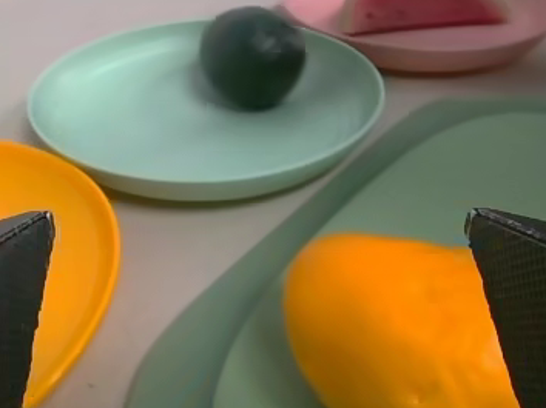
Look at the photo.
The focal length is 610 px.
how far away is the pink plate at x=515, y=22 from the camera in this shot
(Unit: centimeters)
41.7 centimeters

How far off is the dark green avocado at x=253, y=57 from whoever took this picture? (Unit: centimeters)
31.9 centimeters

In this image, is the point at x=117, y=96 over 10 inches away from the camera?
yes

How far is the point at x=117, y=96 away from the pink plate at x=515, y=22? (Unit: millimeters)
268 millimeters

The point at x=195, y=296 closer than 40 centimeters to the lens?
yes

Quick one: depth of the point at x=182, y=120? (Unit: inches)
12.8 inches

